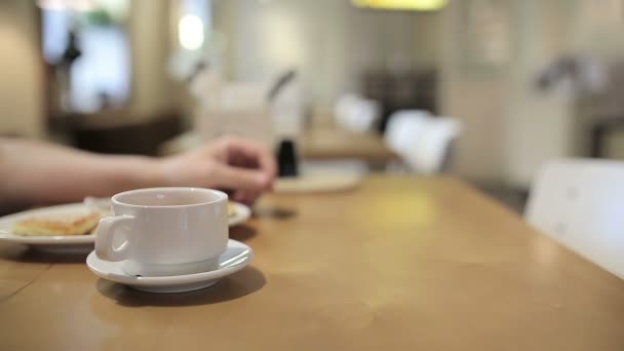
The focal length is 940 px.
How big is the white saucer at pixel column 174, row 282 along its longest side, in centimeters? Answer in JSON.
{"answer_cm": 13.3}

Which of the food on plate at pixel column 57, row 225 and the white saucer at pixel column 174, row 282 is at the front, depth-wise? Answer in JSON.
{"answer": "white saucer"}

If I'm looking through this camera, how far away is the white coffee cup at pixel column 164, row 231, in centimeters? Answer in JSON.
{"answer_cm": 80.2}

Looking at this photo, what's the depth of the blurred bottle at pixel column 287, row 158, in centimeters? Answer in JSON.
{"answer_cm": 158.2}

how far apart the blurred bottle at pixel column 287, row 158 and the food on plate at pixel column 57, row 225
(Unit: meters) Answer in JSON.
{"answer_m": 0.660}

